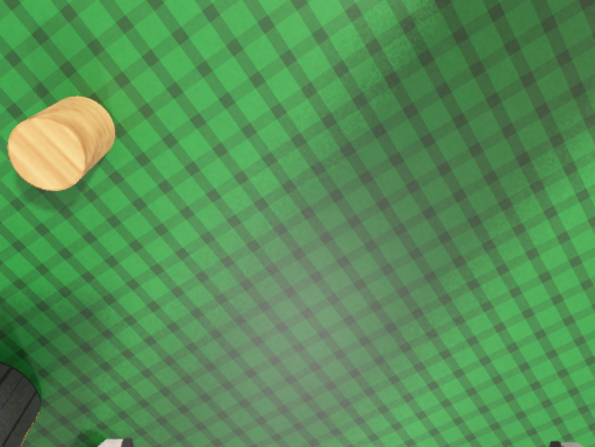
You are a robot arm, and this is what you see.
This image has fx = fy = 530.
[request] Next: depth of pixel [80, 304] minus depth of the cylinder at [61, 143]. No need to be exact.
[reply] 8 cm
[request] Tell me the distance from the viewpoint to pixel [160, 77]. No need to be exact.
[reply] 22 cm
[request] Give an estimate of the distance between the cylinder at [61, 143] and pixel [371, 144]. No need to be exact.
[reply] 12 cm
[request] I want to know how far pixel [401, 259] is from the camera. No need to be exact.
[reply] 26 cm
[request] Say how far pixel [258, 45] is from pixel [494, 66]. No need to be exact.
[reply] 10 cm
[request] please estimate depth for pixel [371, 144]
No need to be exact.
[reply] 23 cm
